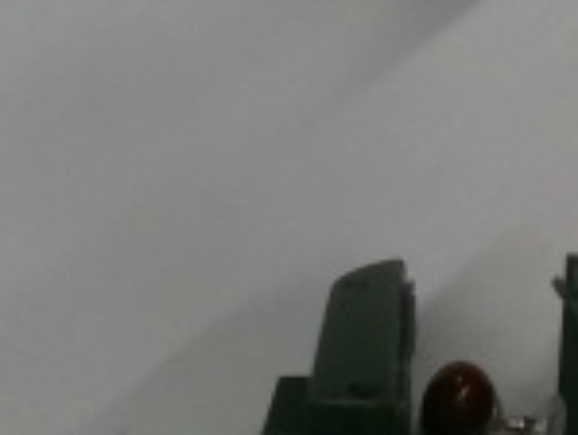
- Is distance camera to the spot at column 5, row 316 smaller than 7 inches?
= Yes
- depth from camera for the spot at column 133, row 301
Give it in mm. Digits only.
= 123
